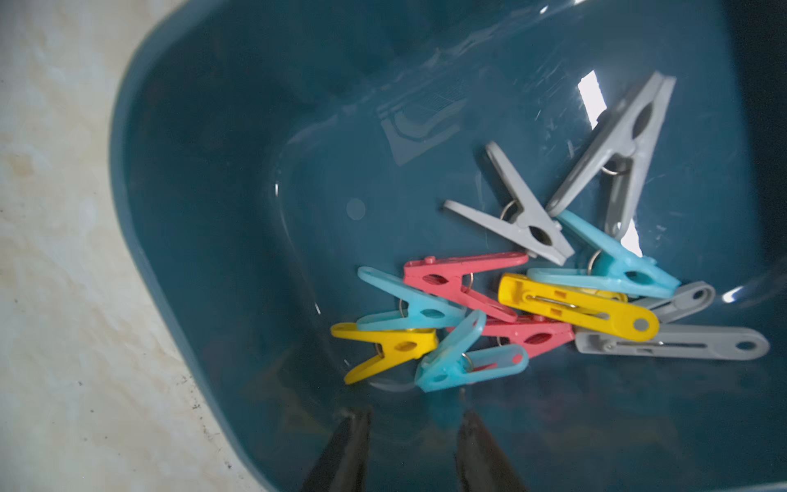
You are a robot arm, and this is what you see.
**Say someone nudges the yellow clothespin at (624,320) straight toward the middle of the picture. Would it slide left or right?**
Left.

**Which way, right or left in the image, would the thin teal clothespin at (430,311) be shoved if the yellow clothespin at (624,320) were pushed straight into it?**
Left.

